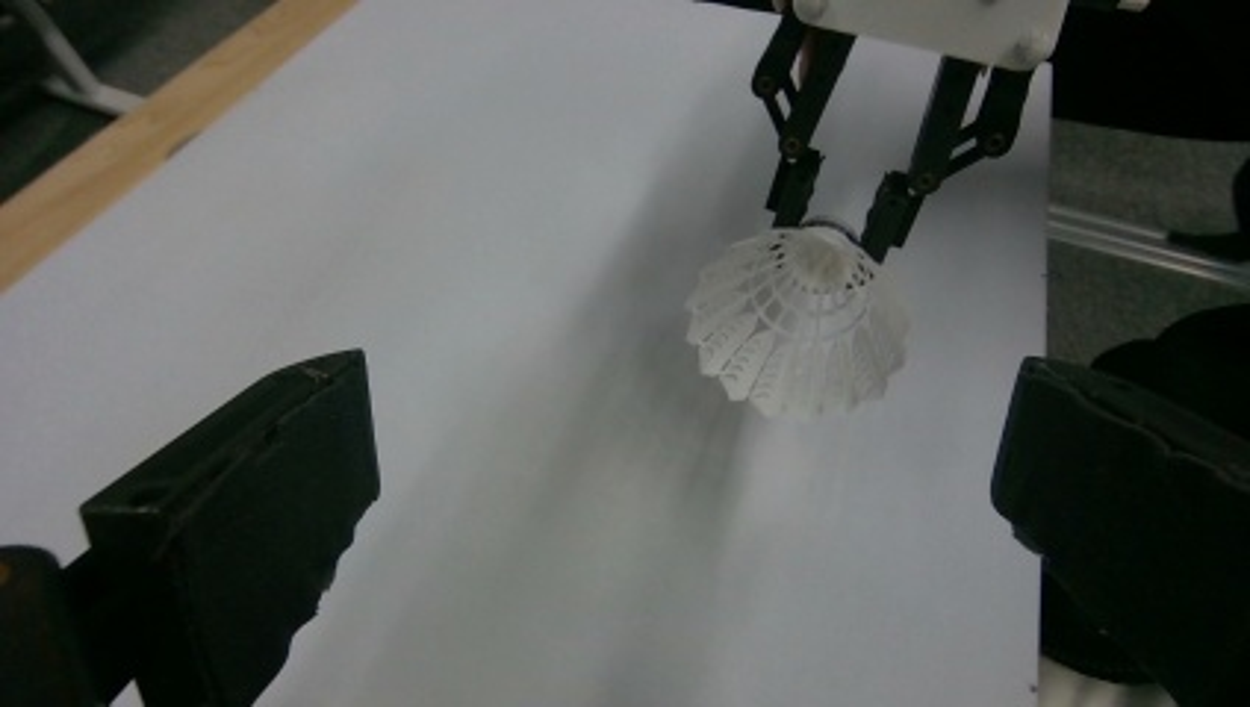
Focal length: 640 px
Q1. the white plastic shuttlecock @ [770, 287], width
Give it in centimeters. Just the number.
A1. 6.9

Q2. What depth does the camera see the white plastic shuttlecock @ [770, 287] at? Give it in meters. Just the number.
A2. 0.228

